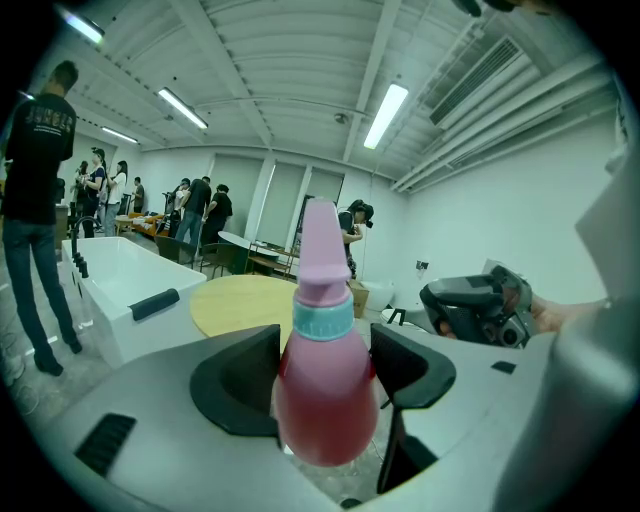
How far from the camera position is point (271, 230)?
308.9 cm

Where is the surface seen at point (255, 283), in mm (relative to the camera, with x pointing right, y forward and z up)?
(-322, 699, -144)

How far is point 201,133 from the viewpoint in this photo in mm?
2182

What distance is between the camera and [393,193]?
111.81 inches

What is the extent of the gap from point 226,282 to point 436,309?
0.733 metres

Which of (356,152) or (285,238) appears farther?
(285,238)

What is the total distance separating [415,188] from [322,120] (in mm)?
2052

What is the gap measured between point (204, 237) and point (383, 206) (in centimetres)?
344.2

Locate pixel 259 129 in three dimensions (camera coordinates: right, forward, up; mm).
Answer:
(-1034, 2002, 2105)

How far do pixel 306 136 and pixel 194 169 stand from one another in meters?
2.731

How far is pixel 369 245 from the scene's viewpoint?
293.3cm

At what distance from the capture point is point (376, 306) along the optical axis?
238.4cm

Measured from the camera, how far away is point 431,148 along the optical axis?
1556 millimetres

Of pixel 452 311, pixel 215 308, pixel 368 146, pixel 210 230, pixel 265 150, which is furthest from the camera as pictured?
pixel 265 150

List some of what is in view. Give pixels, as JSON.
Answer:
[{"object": "bottle", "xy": [326, 395]}]

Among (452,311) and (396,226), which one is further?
(396,226)

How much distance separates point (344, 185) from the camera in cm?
288.4

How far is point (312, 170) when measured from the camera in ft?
9.726
